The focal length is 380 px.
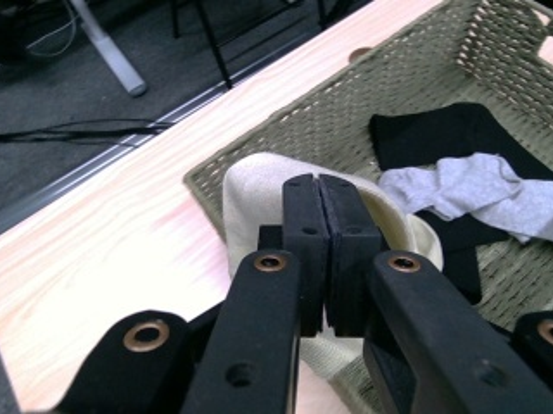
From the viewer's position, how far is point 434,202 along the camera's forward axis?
14.74 inches

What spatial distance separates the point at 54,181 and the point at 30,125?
1.024ft

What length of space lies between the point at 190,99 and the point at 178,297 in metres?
1.14

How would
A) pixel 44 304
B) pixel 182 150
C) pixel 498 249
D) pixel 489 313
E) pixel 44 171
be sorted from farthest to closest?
pixel 44 171
pixel 182 150
pixel 44 304
pixel 498 249
pixel 489 313

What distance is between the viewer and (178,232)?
1.401ft

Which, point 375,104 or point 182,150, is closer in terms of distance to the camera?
point 375,104

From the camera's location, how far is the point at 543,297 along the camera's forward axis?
12.86 inches

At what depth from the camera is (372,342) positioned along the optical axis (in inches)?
3.24

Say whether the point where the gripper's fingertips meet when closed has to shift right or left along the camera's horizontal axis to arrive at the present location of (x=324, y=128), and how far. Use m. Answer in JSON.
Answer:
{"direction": "right", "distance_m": 0.037}

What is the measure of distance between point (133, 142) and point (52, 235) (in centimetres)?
95.9

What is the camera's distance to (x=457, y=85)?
47.2 cm

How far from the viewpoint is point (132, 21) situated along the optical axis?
1.65m

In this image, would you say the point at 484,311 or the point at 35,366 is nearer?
the point at 484,311

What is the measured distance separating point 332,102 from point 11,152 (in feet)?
4.70

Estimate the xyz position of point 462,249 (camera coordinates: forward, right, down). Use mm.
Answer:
(362, 184, 42)

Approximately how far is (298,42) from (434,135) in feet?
3.75

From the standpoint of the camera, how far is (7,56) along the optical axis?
1376 mm

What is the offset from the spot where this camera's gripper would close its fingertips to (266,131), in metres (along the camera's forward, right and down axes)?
(0.229, -0.022, -0.070)

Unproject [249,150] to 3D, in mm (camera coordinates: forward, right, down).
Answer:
(346, -24, -51)

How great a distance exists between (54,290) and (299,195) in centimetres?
40.1

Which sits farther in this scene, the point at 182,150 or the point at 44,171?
the point at 44,171

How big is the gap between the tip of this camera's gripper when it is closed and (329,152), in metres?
0.34

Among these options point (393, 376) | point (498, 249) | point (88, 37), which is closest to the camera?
point (393, 376)

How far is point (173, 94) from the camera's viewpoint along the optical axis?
1.42m

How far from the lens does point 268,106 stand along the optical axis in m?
0.50

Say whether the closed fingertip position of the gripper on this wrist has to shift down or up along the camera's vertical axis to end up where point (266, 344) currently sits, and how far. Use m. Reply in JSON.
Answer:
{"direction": "down", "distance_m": 0.019}

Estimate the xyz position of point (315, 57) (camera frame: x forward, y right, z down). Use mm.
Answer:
(531, 56, -213)
